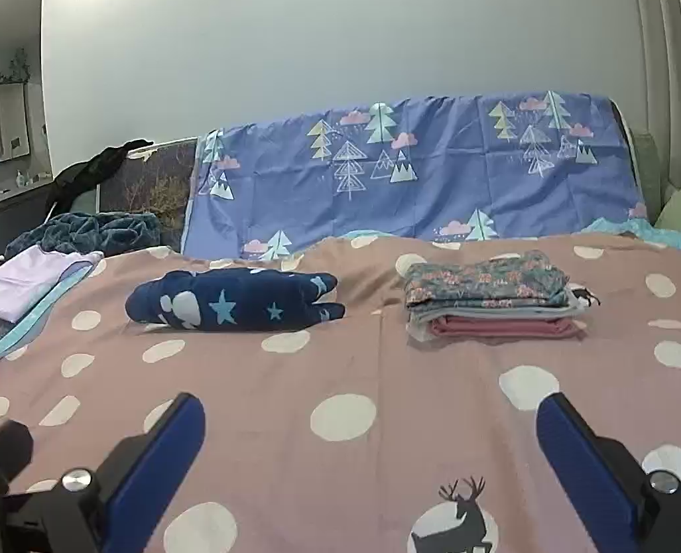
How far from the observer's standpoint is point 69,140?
1578mm

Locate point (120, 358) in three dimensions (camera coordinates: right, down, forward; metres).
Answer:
(-0.360, 0.131, 0.586)

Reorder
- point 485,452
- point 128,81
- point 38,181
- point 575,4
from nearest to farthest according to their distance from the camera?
point 485,452 → point 575,4 → point 128,81 → point 38,181

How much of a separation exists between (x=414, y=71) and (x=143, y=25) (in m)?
1.174

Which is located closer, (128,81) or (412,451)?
(412,451)

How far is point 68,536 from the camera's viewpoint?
0.051 m

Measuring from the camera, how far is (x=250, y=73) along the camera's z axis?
4.485 feet

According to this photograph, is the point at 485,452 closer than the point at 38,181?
Yes

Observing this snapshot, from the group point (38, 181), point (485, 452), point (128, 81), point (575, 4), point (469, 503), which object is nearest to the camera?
point (469, 503)

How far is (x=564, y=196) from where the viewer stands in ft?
3.547

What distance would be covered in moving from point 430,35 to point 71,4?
1.753 m

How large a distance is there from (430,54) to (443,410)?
1284 millimetres

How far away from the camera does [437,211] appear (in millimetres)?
1180

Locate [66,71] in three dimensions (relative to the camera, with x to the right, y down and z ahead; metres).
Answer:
(-1.366, -0.995, 1.479)

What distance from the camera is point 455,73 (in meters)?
1.266

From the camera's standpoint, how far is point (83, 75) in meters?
1.473

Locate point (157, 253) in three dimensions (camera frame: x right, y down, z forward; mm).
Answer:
(-488, -61, 1008)

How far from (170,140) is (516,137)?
4.216 feet

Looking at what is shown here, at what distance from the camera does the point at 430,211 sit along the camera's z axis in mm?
1184

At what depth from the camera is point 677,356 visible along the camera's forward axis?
0.354 m

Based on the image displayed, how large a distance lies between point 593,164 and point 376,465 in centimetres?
117.9

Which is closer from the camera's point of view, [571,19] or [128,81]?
[571,19]

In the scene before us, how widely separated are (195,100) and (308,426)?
1433mm
